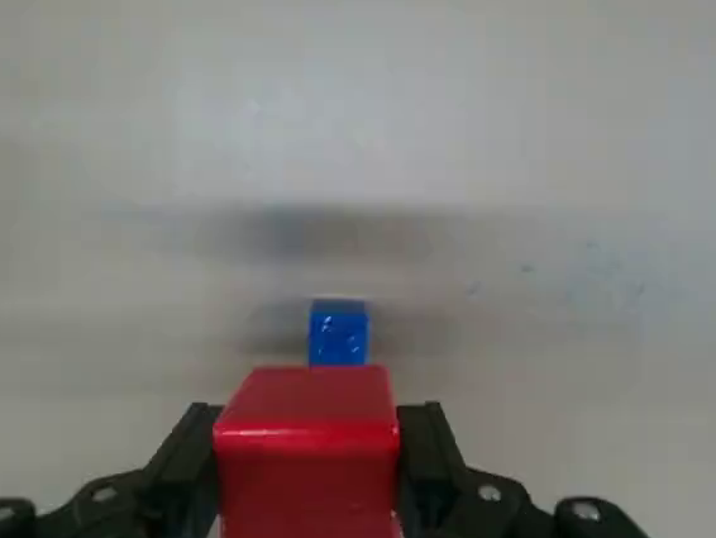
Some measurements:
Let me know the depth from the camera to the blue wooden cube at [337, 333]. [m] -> 0.265
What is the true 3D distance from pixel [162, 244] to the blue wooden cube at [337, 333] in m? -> 0.117
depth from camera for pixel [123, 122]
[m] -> 0.273
